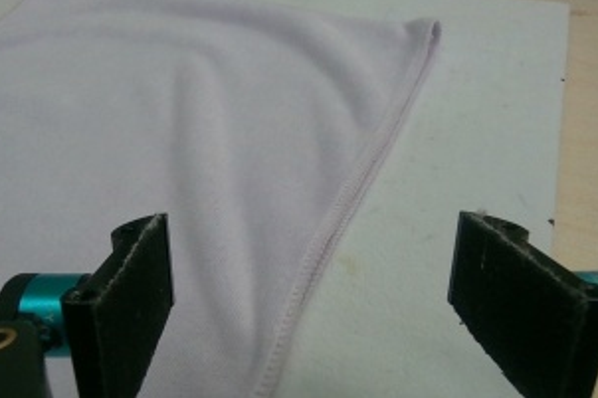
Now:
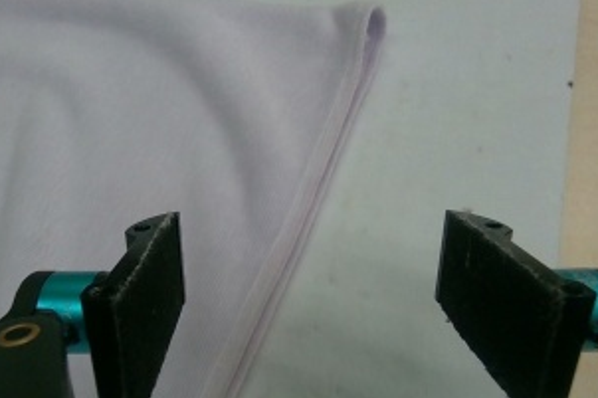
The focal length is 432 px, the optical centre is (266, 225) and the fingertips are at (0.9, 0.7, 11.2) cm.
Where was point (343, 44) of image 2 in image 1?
[413, 41]
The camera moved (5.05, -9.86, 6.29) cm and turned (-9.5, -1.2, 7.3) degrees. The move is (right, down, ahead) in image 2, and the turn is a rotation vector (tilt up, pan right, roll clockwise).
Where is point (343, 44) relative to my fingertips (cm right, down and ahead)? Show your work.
Same point in image 1: (413, 41)
Lens distortion: small
With the camera's turn undone = (413, 41) rotated by (9.5, 1.2, -7.3) degrees = (406, -73)
Shift in y = -73 - 44 = -117 px
Pixels from centre = -73 - 225 = -298 px
Depth = (focal length * move down - pixels from centre * move ahead) / shift = (432 * (-9.86) - (-298) * 6.29) / (-117) = (-4259.52 - (-1874.42)) / (-117) = -2385.1 / (-117) = 20.4 cm
Right of the camera = (x - centre x) * depth / focal length = (343 - 266) * 20.4 / 432 = 3.6 cm
Down from the camera = (y - centre y) * depth / focal length = (44 - 225) * 20.4 / 432 = -8.5 cm
From the fingertips = (right, down, depth) - fingertips = (3.6, -8.5, 20.4) - (0.9, 0.7, 11.2) = (2.7, -9.2, 9.2) cm
Would the fingertips close on that exact spot? no
